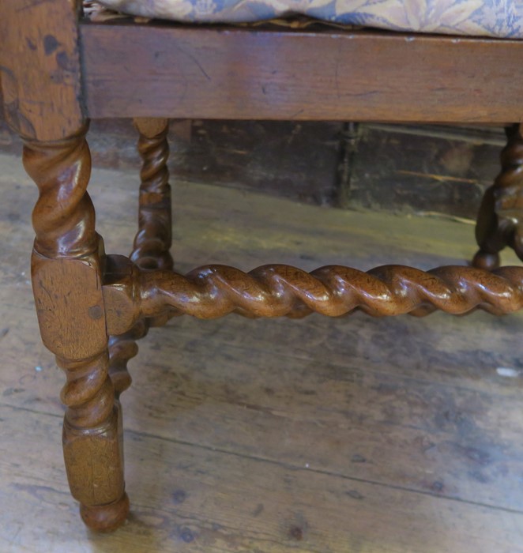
Distance from camera: which is greater, pixel (x=408, y=434) or the chair foot near (x=106, y=515)? -> Pixel (x=408, y=434).
Find the distance between pixel (x=408, y=434) and the chair foot near (x=106, y=515). -> 0.359 m.
What's the camera's distance to pixel (x=333, y=364)? -> 1.192 m.
